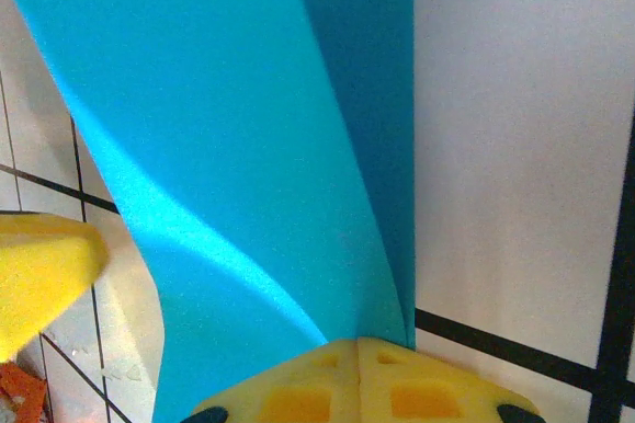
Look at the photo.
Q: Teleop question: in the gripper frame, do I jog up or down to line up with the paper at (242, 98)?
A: It's up in the gripper's frame.
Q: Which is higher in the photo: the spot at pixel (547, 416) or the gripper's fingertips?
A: In the photo, the gripper's fingertips appear higher than the spot at pixel (547, 416).
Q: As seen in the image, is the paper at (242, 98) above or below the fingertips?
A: In the image, the paper at (242, 98) is above the fingertips.
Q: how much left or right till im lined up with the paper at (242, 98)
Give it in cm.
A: Maybe 2.2 cm left.
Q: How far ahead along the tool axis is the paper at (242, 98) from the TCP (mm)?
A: It's 13 mm.
